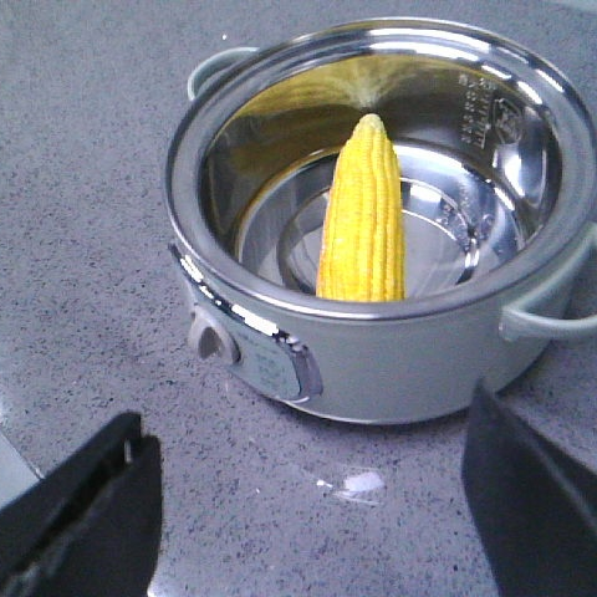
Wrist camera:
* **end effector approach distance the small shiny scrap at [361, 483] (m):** 0.203
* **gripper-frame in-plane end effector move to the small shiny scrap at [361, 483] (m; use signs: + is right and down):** [0.034, 0.169]
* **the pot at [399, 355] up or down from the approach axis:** down
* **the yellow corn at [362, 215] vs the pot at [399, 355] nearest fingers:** pot
